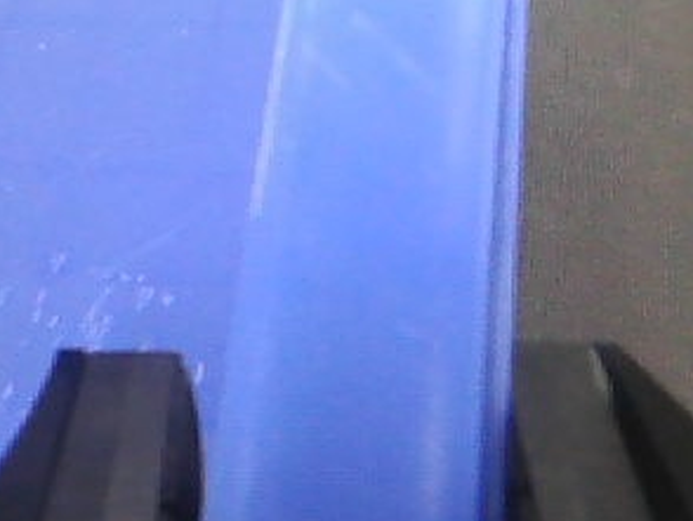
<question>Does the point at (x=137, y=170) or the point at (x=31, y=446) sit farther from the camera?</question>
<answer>Farther: the point at (x=137, y=170)</answer>
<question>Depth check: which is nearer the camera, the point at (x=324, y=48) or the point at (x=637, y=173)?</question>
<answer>The closer one is the point at (x=324, y=48).</answer>
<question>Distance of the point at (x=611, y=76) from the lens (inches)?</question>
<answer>23.8 in.</answer>
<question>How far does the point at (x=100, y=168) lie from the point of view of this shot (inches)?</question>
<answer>Somewhere near 11.8 in.</answer>
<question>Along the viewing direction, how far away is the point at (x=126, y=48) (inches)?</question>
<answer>I'd estimate 12.2 in.</answer>
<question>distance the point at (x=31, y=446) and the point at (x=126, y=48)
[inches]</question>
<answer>Straight line: 9.0 in.</answer>
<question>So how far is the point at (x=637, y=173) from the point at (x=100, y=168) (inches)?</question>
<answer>Around 13.4 in.</answer>
